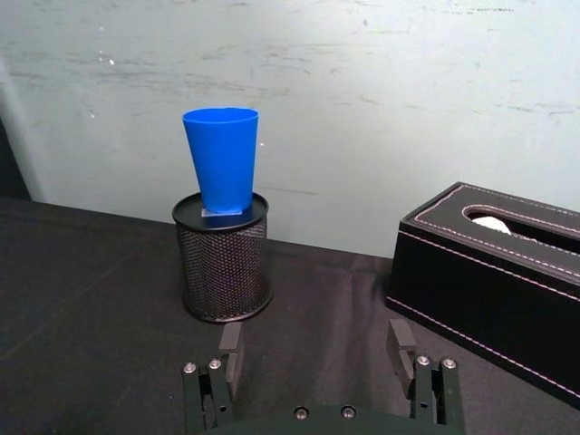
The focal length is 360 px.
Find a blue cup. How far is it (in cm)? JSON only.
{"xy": [222, 133], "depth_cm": 27.2}
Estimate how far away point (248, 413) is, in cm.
24.6
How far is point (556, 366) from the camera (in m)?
0.250
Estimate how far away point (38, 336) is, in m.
0.308
